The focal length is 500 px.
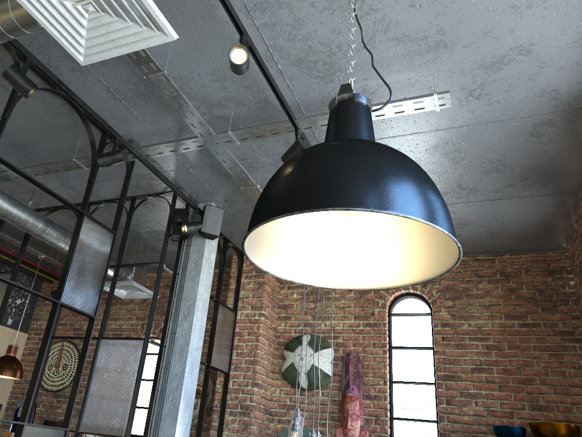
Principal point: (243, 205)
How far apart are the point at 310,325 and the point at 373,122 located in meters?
2.61

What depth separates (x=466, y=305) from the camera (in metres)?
4.52

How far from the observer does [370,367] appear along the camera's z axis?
15.2 ft

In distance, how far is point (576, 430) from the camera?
3.54 m

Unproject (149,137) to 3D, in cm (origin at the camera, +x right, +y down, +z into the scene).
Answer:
(-66, -48, 354)

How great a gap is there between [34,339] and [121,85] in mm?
4703

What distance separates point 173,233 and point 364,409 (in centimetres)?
233

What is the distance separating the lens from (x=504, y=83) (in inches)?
106

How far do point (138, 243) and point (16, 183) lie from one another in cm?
145

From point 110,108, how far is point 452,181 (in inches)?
96.1

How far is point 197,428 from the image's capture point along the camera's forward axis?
426cm

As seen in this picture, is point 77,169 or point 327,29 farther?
point 77,169

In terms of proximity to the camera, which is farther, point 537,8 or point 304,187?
point 537,8

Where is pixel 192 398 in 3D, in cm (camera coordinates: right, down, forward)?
(-38, 145, 376)

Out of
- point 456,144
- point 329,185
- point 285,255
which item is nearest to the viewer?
point 329,185

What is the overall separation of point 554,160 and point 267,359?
3024 mm

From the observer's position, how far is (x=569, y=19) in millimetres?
2277

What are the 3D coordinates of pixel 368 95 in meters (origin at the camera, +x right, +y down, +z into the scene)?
(0.72, -0.63, 2.89)

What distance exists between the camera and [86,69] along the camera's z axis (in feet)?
9.70

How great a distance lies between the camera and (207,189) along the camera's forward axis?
13.6 ft

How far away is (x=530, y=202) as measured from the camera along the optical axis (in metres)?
3.75

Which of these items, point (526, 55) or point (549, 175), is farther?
point (549, 175)

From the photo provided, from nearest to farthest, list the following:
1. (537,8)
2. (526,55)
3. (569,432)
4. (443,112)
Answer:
(537,8)
(526,55)
(443,112)
(569,432)
